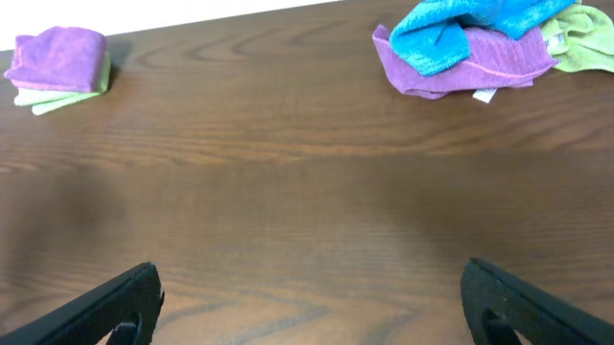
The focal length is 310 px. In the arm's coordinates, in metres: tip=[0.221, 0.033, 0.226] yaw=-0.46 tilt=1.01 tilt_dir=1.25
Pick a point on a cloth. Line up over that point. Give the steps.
Cloth: pixel (506, 62)
Spot straight below the gripper: (356, 341)
Error right in the picture ≈ 0.204 m
Error up in the picture ≈ 0.290 m
Picture right, in the arm's axes = (cos(yaw), sin(yaw)) = (cos(-0.46), sin(-0.46)) = (0.896, -0.444)
Picture up, in the arm's axes = (-sin(yaw), cos(yaw)) = (0.444, 0.896)
Move = error right × picture right + error up × picture up = 0.204 × (0.896, -0.444) + 0.290 × (0.444, 0.896) = (0.312, 0.169) m
Goal = tip + move = (0.221, 0.033) + (0.312, 0.169) = (0.533, 0.202) m
Length of the move = √(0.312² + 0.169²) = 0.355 m
Lined up to begin with (within 0.02 m)? 0.355 ≥ 0.02, so no
